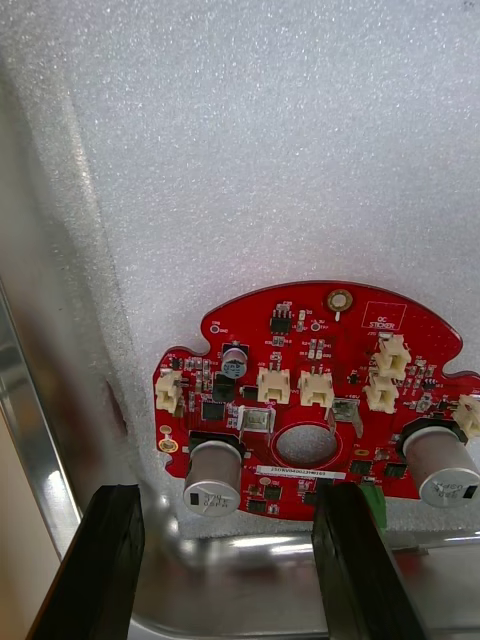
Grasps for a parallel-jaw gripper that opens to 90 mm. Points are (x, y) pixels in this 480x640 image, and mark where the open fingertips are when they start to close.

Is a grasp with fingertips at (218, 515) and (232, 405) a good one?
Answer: Yes

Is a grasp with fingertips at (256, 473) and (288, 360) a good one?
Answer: No

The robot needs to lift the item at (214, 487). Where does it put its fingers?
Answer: [[152, 458], [278, 472]]

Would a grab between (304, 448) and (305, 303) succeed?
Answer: Yes

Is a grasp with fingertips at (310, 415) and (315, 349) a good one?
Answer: Yes

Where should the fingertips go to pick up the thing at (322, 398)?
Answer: [[288, 422], [303, 339]]

